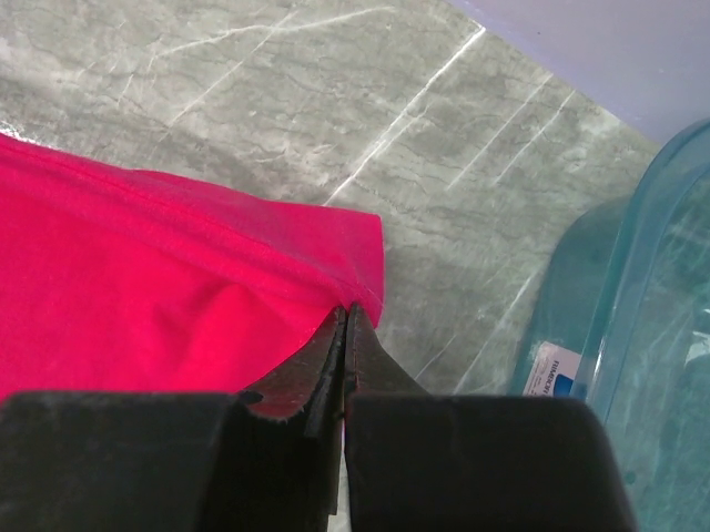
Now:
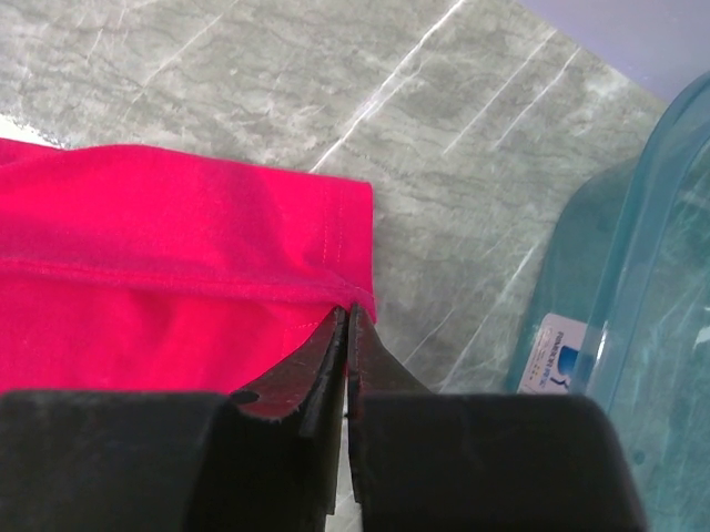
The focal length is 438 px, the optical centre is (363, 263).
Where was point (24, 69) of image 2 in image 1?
[61, 111]
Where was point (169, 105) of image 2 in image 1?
[192, 145]
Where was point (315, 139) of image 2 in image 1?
[327, 175]
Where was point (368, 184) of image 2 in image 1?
[377, 216]
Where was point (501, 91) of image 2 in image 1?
[501, 131]
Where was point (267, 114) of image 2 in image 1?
[283, 153]
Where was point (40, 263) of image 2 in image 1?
[70, 291]
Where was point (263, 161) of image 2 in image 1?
[279, 196]
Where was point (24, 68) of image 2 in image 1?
[61, 110]
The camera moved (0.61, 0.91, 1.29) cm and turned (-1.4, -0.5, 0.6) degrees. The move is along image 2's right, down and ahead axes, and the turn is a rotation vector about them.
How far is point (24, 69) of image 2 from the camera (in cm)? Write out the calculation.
Same point in image 1: (61, 111)
Lens distortion: small
Corrected for the turn = (61, 111) rotated by (1.4, 0.5, -0.6) degrees = (62, 103)
Shift in x = 62 - 24 = 38 px
Pixels from centre = 62 - 363 = -301 px
Depth = (focal length · move right - pixels from centre · move ahead) / shift = (438 · 0.61 - (-301) · 1.29) / 38 = (267.18 - (-388.29)) / 38 = 655.47 / 38 = 17.2 cm
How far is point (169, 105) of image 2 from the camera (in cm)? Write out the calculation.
Same point in image 1: (192, 145)
Lens distortion: small
Corrected for the turn = (192, 145) rotated by (1.4, 0.5, -0.6) degrees = (194, 136)
Shift in y = 136 - 105 = 31 px
Pixels from centre = 136 - 263 = -127 px
Depth = (focal length · move down - pixels from centre · move ahead) / shift = (438 · 0.91 - (-127) · 1.29) / 31 = (398.58 - (-163.83)) / 31 = 562.41 / 31 = 18.1 cm
